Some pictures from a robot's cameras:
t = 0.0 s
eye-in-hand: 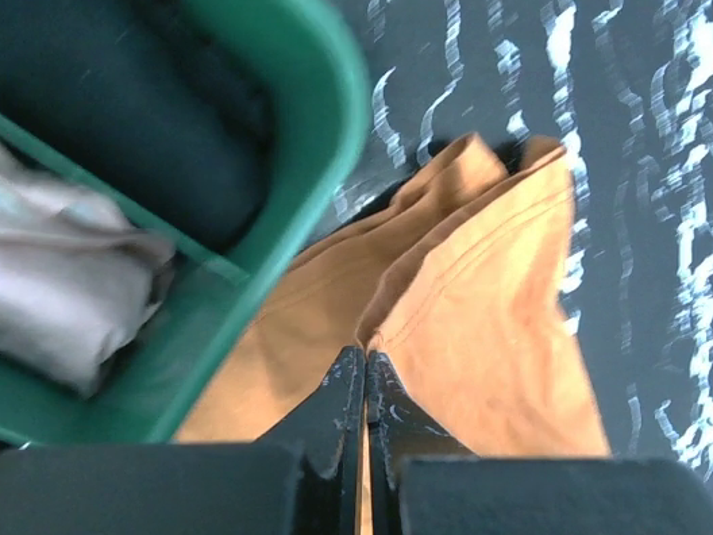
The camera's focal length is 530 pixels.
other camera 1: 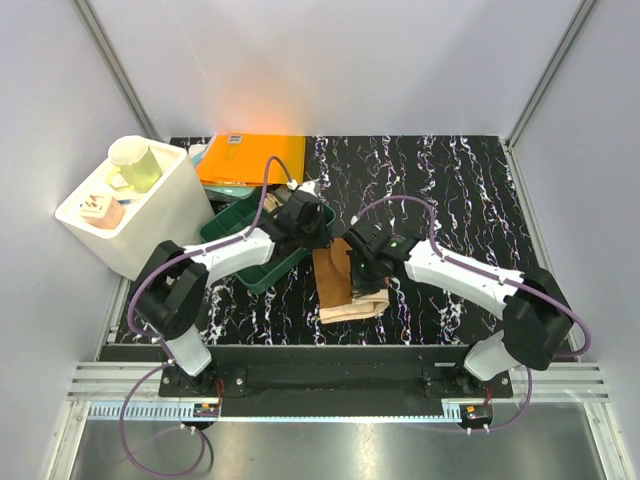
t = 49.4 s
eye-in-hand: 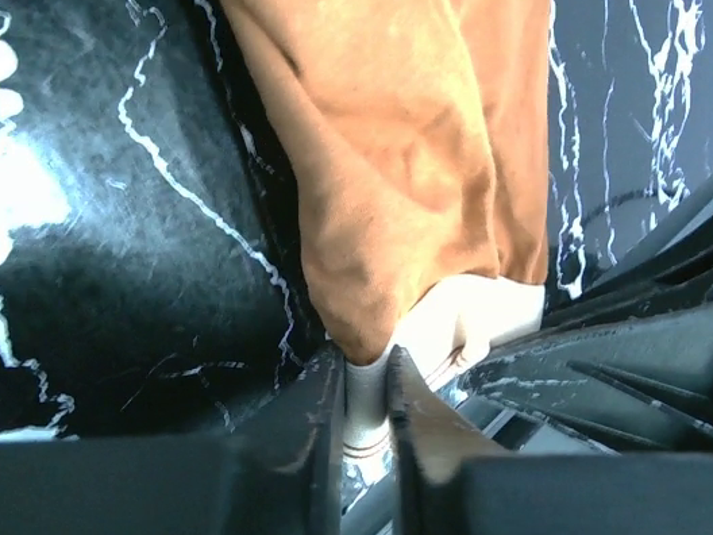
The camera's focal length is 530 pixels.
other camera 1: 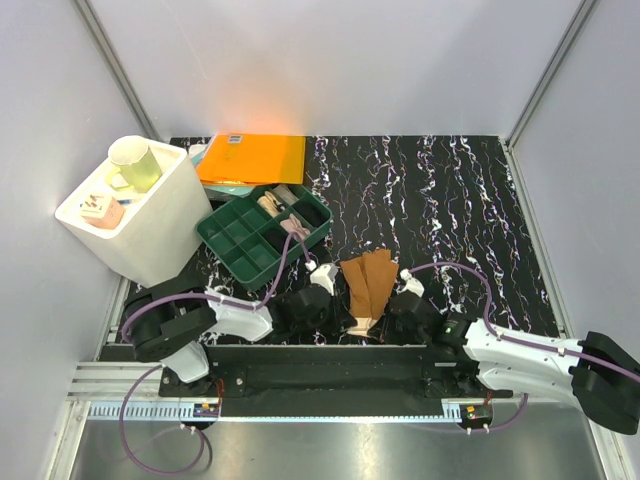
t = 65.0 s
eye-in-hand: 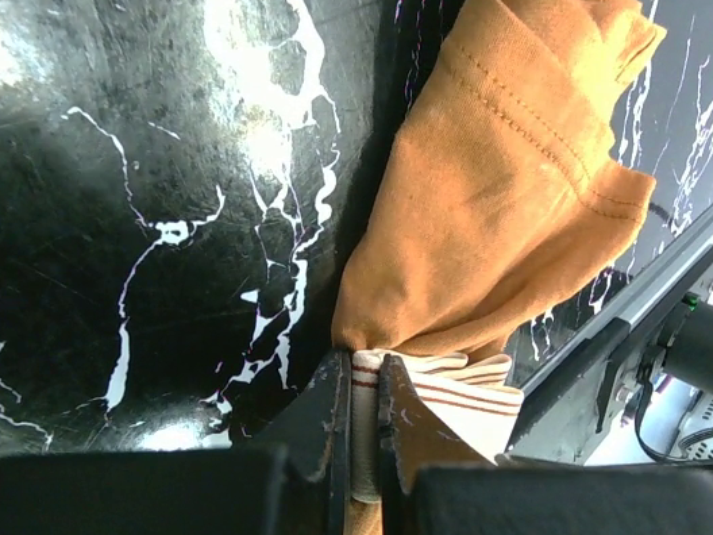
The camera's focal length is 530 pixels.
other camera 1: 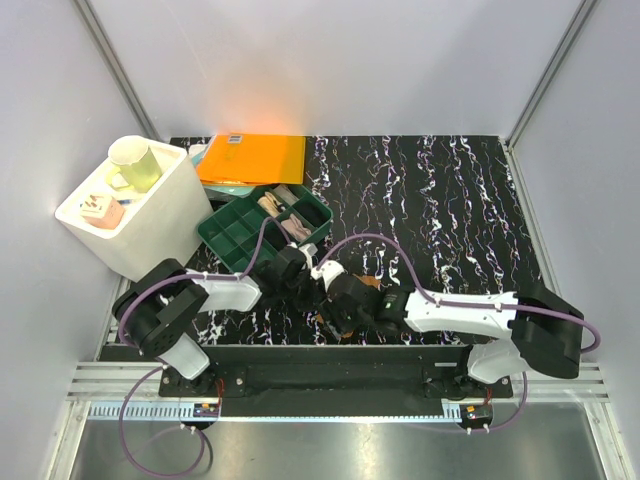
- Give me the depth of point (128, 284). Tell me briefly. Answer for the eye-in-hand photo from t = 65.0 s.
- Point (128, 284) is at a depth of 10.2cm.
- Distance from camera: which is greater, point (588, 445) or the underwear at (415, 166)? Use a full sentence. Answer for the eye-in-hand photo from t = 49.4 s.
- Comparing how far point (588, 445) and the underwear at (415, 166) are from the camera, the farther is point (588, 445).
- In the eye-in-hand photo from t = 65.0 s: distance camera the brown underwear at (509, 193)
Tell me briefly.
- The depth at the brown underwear at (509, 193) is 13.3cm.
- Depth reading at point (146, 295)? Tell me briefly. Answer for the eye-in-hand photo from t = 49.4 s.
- The depth at point (146, 295) is 11.8cm.
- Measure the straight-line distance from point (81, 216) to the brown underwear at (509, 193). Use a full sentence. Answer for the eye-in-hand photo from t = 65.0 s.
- The brown underwear at (509, 193) lies at a distance from point (81, 216) of about 9.6cm.
